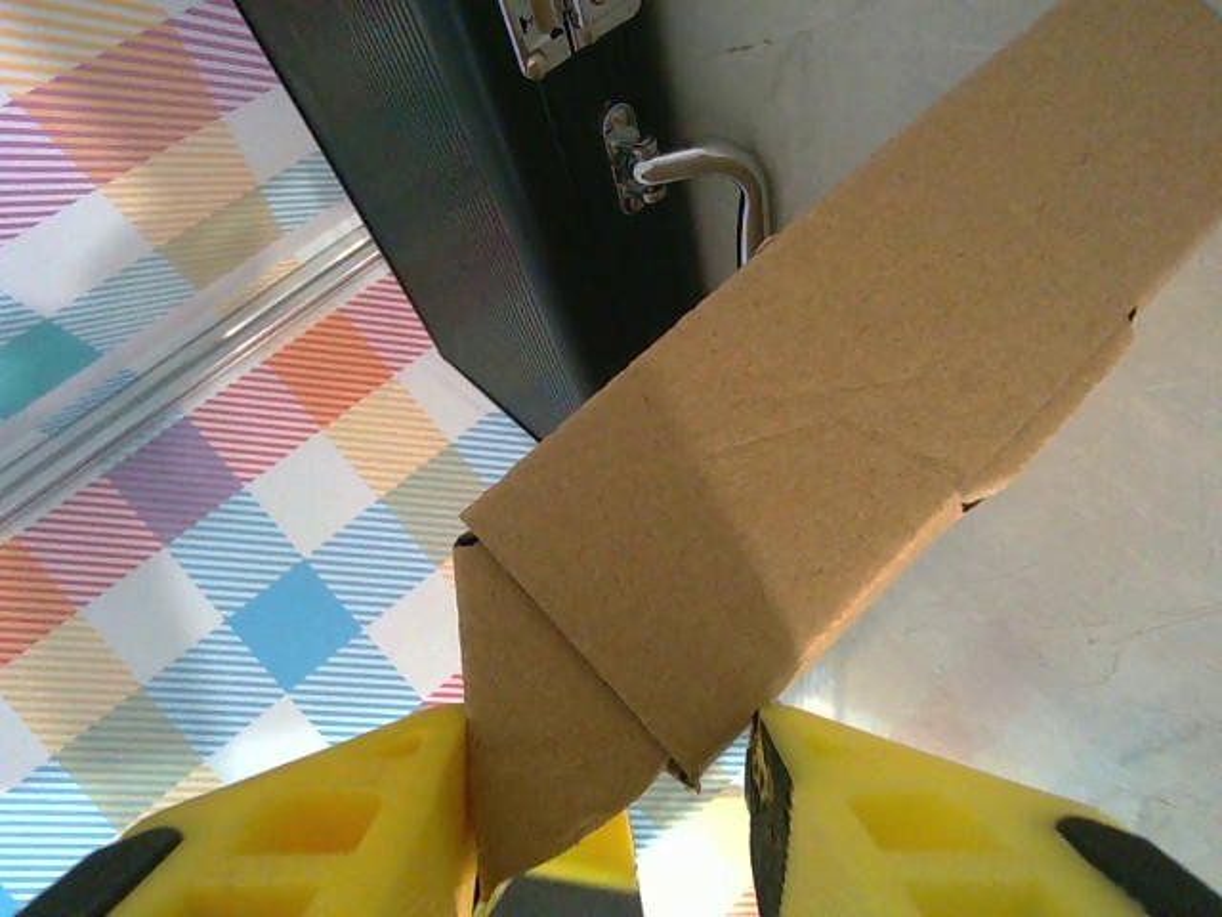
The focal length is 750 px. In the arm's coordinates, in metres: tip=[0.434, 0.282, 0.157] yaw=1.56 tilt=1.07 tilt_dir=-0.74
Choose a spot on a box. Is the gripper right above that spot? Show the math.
Box: at (821, 402)
Going straight down, the gripper lands: right of the image
Offset right in the image ≈ -0.013 m
Offset up in the image ≈ 0.013 m
Image right, in the arm's axes = (cos(yaw), sin(yaw)) = (cos(1.56), sin(1.56)) = (0.011, 1.000)
Image up, in the arm's axes = (-sin(yaw), cos(yaw)) = (-1.000, 0.011)
Move = offset right · image right + offset up · image up = -0.013 · (0.011, 1.000) + 0.013 · (-1.000, 0.011) = (-0.013, -0.013) m
Goal = tip + move = (0.434, 0.282) + (-0.013, -0.013) = (0.421, 0.269) m
Length of the move = √((-0.013)² + (-0.013)²) = 0.018 m
Lined up (within 0.02 m)? 0.018 < 0.02, so yes
